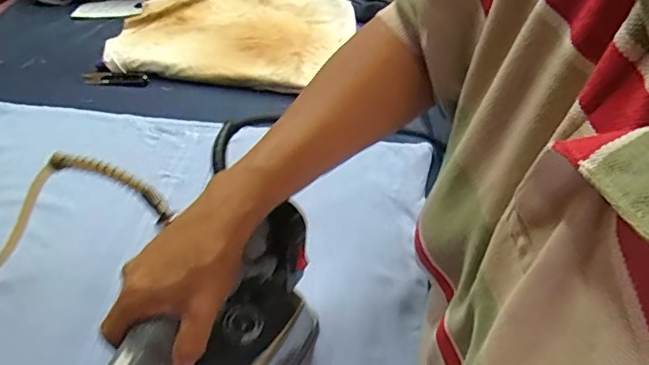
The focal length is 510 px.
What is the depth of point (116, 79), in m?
0.748
